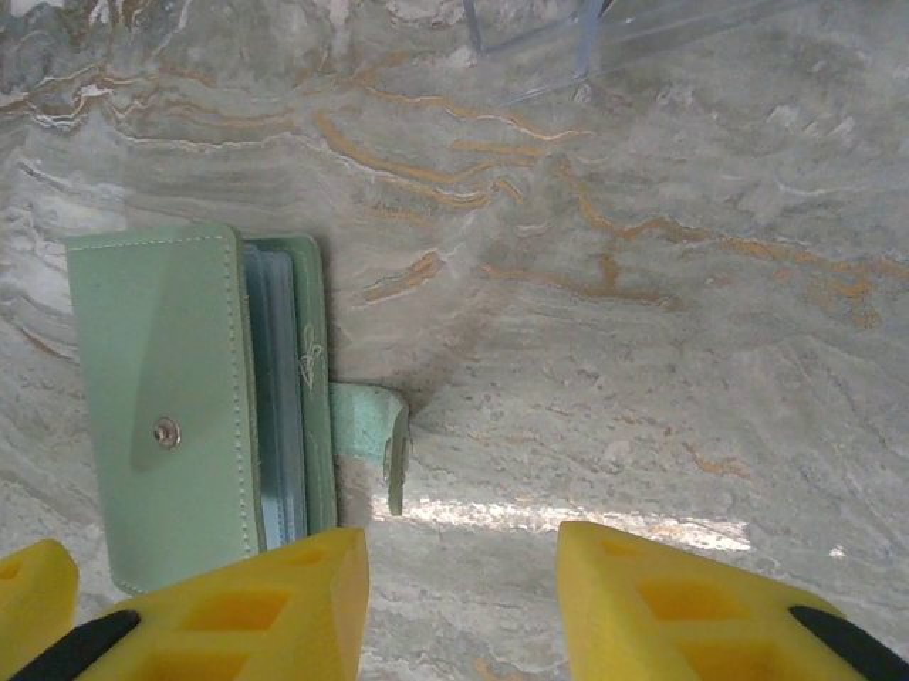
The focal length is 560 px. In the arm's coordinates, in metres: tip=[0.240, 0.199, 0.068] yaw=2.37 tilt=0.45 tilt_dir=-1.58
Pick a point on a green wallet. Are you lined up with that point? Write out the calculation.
Green wallet: at (219, 422)
Where the gripper would land: (527, 452)
Error right in the picture: about -0.072 m
Error up in the picture: about 0.011 m
Picture right, in the arm's axes = (cos(yaw), sin(yaw)) = (cos(2.37), sin(2.37)) = (-0.717, 0.697)
Picture up, in the arm's axes = (-sin(yaw), cos(yaw)) = (-0.697, -0.717)
Move = error right * picture right + error up * picture up = -0.072 * (-0.717, 0.697) + 0.011 * (-0.697, -0.717) = (0.044, -0.058) m
Target = tip + move = (0.240, 0.199) + (0.044, -0.058) = (0.284, 0.141) m
Length of the move = sqrt(0.044^2 + (-0.058)^2) = 0.073 m
Lined up (within 0.02 m)? 0.073 >= 0.02, so no
